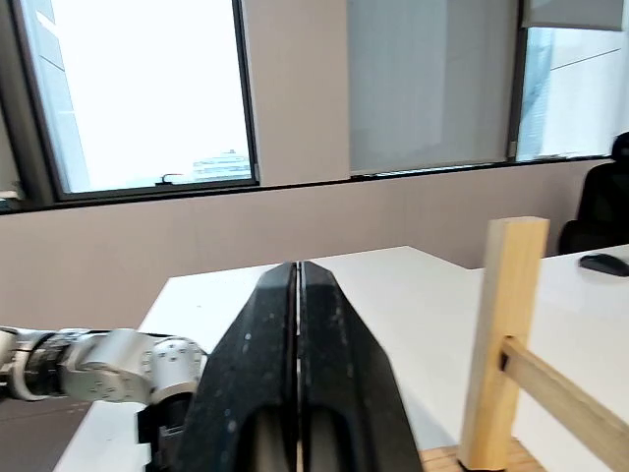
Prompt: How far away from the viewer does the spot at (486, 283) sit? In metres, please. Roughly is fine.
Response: Estimated at 0.19m.

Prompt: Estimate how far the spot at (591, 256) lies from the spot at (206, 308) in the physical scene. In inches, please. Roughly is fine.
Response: Roughly 32in in a straight line.

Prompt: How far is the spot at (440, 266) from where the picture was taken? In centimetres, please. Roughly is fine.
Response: I'd estimate 68cm.

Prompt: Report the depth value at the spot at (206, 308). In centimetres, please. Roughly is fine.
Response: Approximately 61cm.

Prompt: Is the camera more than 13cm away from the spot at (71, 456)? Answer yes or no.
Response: Yes

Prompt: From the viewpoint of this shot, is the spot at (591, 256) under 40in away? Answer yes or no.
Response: Yes

